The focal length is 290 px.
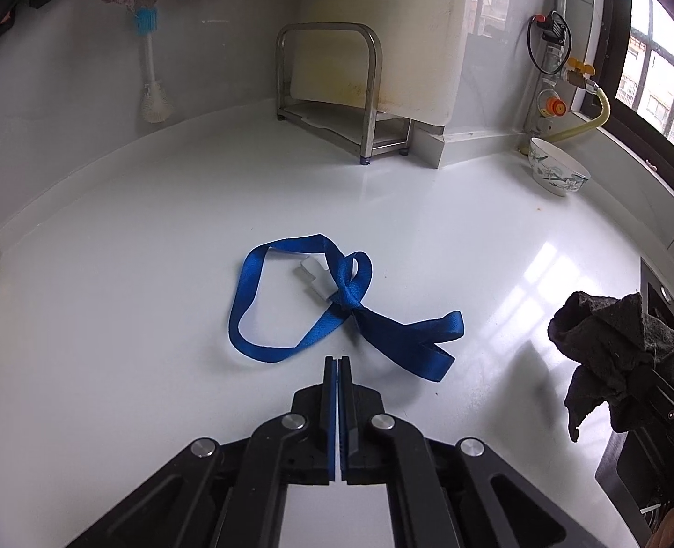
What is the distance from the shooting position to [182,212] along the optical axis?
24.8 cm

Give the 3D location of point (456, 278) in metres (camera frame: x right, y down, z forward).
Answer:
(0.094, 0.003, 0.211)

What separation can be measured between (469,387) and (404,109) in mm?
254

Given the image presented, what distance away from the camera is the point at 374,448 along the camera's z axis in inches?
2.64

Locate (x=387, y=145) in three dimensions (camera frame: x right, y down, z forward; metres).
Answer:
(0.061, -0.158, 0.322)

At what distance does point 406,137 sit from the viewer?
33.2 centimetres

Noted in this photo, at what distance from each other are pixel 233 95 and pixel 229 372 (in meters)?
0.405

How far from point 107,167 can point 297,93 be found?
0.989 ft

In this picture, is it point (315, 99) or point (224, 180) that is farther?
point (315, 99)

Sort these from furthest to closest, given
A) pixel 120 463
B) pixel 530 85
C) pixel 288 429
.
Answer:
pixel 530 85
pixel 120 463
pixel 288 429

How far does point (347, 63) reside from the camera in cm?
26.4

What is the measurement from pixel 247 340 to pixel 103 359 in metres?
0.111

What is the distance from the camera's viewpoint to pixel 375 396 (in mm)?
91

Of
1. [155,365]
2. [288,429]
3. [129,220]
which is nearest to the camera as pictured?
[288,429]

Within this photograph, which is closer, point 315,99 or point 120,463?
point 120,463

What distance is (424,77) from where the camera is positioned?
0.212 meters

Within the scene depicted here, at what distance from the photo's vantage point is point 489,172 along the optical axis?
356 mm

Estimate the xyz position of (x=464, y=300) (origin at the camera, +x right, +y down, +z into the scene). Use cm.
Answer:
(9.4, 1.9, 19.7)

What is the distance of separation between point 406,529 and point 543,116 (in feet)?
1.936

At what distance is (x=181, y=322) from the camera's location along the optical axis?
6.66 inches

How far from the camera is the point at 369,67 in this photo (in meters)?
0.235

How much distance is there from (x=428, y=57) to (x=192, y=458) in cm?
31.0

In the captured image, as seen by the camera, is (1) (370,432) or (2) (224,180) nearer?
(1) (370,432)
